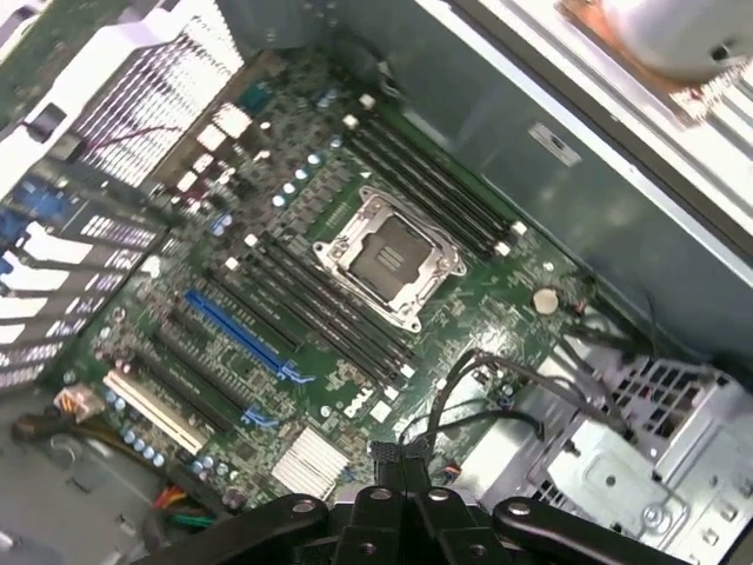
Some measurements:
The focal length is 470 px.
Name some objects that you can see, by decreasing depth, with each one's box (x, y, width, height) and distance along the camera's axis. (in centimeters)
- black cable: [564, 325, 89, 32], 37.7 cm
- black cable: [558, 338, 37, 37], 37.5 cm
- black cable: [427, 348, 55, 105], 35.7 cm
- silver CPU socket: [313, 187, 153, 146], 35.5 cm
- green computer motherboard: [55, 52, 533, 453], 35.0 cm
- black cable: [412, 410, 133, 34], 34.9 cm
- black cable: [333, 27, 71, 73], 33.6 cm
- green computer motherboard: [0, 0, 131, 128], 30.5 cm
- black cable: [455, 354, 172, 80], 29.5 cm
- black cable: [11, 410, 64, 31], 28.2 cm

